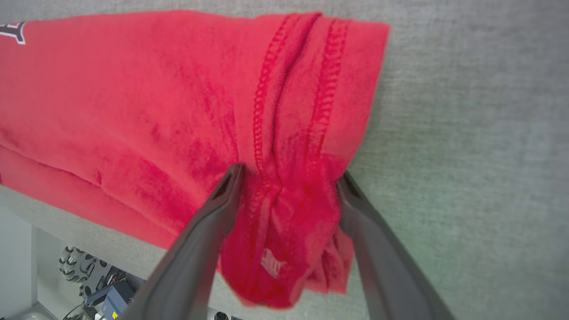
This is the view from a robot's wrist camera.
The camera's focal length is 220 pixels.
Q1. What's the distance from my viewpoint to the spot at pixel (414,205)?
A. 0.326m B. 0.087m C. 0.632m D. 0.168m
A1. B

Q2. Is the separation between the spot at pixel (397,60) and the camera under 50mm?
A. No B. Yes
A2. A

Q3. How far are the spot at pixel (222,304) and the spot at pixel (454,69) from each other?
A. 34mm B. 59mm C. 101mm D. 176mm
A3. D

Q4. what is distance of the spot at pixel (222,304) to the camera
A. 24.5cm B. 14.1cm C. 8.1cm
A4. B

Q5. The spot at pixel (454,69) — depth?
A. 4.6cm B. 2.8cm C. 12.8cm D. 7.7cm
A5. D

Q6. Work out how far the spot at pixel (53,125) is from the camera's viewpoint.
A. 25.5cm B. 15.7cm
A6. B

